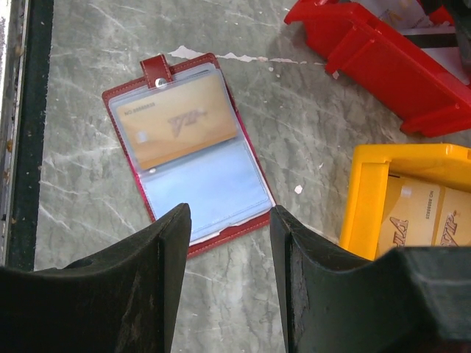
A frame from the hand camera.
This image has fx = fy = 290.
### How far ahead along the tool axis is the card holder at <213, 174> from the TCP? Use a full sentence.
The remaining forward travel before the fingers are even with the card holder at <213, 174> is 0.073 meters.

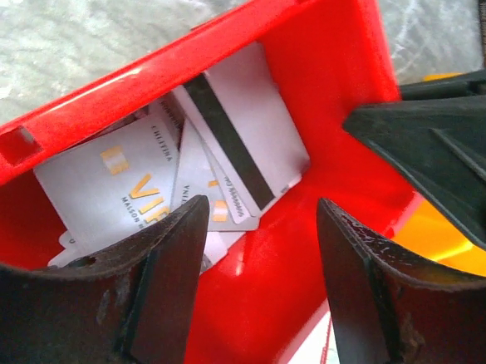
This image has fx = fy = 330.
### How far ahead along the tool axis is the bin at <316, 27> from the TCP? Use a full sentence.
The remaining forward travel before the fingers are even with the bin at <316, 27> is 0.052 meters.

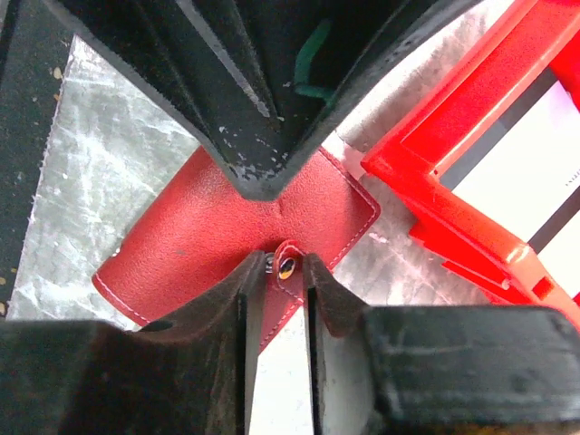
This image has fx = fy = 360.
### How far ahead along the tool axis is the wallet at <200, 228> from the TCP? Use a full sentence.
The remaining forward travel before the fingers are even with the wallet at <200, 228> is 0.007 meters.

